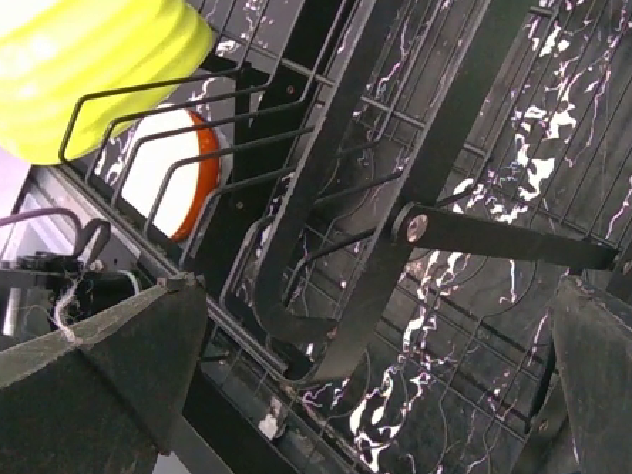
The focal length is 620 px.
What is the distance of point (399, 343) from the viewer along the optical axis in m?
0.439

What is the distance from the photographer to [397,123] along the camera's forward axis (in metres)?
0.461

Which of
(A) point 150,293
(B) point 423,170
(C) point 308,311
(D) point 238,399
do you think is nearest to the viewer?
(A) point 150,293

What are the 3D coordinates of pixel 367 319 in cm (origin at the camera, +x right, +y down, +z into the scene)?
(1.5, 2.2, 16.9)

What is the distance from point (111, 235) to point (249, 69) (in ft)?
1.123

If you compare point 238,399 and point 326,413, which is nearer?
point 326,413

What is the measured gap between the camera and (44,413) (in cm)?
8.9

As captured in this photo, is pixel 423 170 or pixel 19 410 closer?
pixel 19 410

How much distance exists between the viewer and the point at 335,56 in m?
0.483

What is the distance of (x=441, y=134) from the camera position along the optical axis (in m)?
0.153

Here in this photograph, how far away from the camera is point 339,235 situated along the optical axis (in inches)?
19.19

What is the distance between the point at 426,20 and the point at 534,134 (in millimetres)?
132

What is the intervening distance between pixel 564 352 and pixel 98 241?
634mm

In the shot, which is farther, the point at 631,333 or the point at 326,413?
the point at 326,413

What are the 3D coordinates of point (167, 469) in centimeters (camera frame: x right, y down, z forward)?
(-13.3, 21.2, 59.8)

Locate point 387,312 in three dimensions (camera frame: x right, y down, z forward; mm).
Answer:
(53, 55, 449)

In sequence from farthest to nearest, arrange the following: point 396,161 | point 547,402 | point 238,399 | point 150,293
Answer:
1. point 238,399
2. point 396,161
3. point 547,402
4. point 150,293

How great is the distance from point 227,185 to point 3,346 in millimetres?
229

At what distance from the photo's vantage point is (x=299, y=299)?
510 millimetres

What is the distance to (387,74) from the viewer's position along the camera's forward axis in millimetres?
472

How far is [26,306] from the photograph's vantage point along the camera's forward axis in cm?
54.2

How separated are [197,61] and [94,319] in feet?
0.607

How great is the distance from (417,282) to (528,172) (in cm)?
11.0
